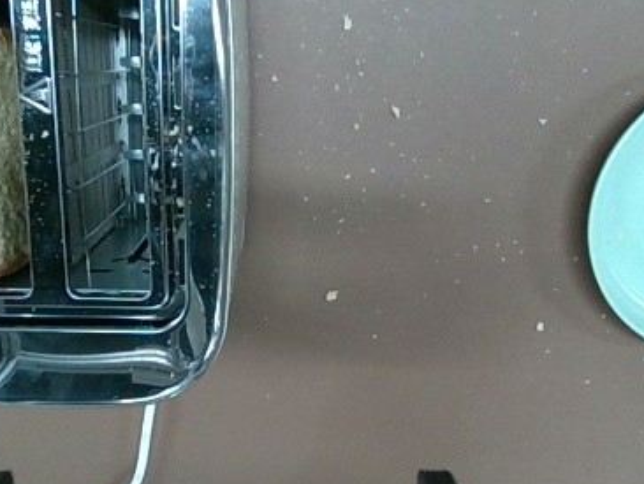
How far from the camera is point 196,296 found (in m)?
0.289

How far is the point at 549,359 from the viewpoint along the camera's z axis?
1.673 feet

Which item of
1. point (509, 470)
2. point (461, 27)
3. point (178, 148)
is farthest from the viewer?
point (509, 470)

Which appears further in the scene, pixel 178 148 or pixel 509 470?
pixel 509 470

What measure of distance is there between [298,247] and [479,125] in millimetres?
146

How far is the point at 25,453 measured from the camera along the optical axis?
19.71 inches

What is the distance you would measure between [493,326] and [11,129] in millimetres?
354

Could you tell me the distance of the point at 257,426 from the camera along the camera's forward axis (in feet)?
1.668

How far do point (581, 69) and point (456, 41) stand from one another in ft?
0.277

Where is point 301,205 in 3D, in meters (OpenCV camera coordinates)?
(-0.015, -0.025, 0.466)

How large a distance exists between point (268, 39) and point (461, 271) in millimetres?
207

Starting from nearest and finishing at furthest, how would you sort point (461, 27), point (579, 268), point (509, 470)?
point (461, 27)
point (579, 268)
point (509, 470)

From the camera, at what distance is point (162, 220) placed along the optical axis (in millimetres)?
279

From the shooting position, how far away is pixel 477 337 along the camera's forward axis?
501 millimetres

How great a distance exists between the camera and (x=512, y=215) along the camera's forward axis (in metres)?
0.479

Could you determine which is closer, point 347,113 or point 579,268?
point 347,113

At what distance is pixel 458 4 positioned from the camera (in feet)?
1.443

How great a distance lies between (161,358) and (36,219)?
8.0 cm

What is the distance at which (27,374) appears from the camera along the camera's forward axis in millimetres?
291

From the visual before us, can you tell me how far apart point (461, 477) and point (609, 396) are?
12.4 centimetres

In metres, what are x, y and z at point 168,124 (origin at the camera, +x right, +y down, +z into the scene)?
(-0.062, -0.047, 0.268)

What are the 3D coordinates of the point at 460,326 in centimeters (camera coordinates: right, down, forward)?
(9.7, 6.0, 49.8)
